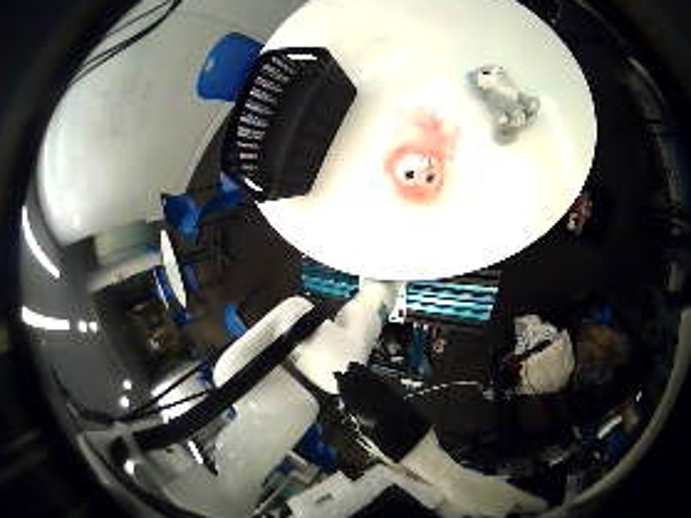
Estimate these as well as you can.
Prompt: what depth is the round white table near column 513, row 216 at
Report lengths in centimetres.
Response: The round white table near column 513, row 216 sits about 27 cm away.

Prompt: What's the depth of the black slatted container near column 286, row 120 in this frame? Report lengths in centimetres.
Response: Roughly 46 cm.

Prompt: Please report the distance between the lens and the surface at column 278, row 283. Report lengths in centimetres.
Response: The depth is 195 cm.

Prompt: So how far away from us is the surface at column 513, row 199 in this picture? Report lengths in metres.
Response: Close to 0.26 m.

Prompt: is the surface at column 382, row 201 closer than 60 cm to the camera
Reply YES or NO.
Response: YES

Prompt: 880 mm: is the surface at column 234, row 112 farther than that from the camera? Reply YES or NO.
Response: NO

